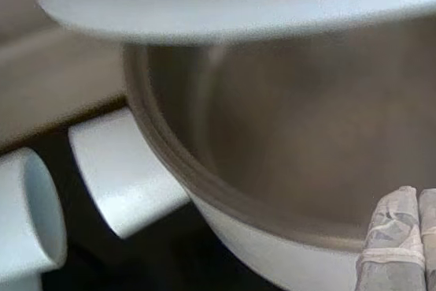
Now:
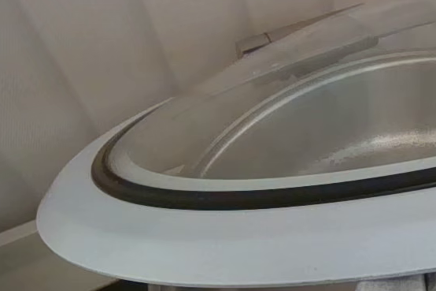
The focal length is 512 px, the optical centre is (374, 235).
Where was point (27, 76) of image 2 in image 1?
out of view
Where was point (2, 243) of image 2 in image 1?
out of view
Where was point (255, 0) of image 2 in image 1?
out of view
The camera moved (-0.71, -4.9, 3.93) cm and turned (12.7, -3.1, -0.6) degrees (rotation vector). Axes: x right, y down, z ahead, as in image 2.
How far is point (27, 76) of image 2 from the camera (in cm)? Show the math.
In image 1: out of view, so can't triangulate
Estimated depth: about 38.5 cm
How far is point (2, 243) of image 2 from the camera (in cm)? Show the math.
In image 1: out of view, so can't triangulate
Estimated depth: about 42.2 cm
